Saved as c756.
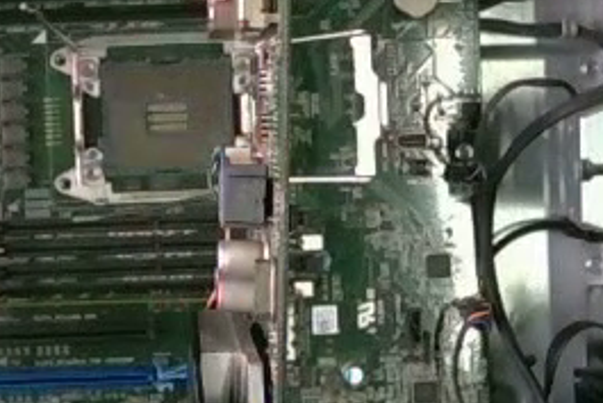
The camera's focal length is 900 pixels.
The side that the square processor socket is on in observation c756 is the left.
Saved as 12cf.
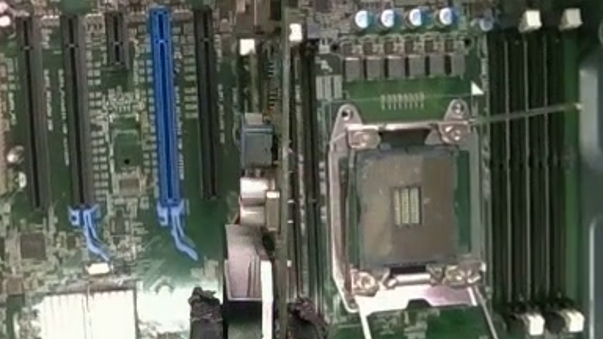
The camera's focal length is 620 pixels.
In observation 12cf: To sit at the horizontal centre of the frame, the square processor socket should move left.
